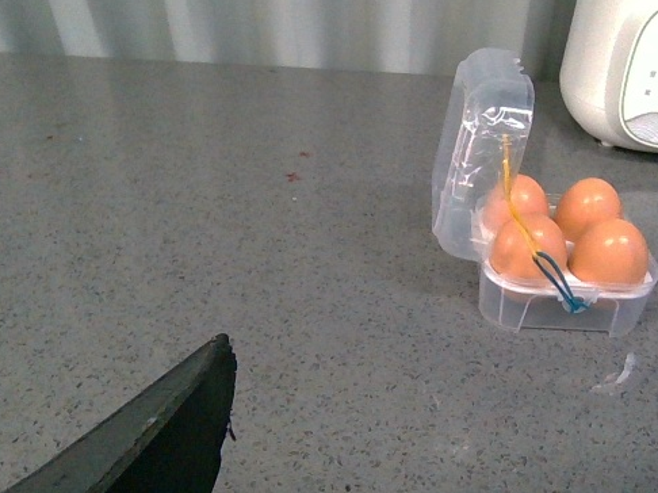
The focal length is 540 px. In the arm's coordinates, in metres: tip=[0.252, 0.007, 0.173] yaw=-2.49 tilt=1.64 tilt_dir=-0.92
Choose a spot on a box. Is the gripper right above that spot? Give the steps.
Box: pixel (527, 310)
Where the gripper would land: below the picture
Error right in the picture: about 0.061 m
Error up in the picture: about 0.171 m
Picture right, in the arm's axes = (cos(yaw), sin(yaw)) = (cos(-2.49), sin(-2.49)) = (-0.795, -0.606)
Picture up, in the arm's axes = (-sin(yaw), cos(yaw)) = (0.606, -0.795)
Move = error right * picture right + error up * picture up = 0.061 * (-0.795, -0.606) + 0.171 * (0.606, -0.795) = (0.055, -0.173) m
Goal = tip + move = (0.252, 0.007) + (0.055, -0.173) = (0.307, -0.166) m
Length of the move = sqrt(0.055^2 + (-0.173)^2) = 0.182 m
Lined up (within 0.02 m)? 0.182 >= 0.02, so no
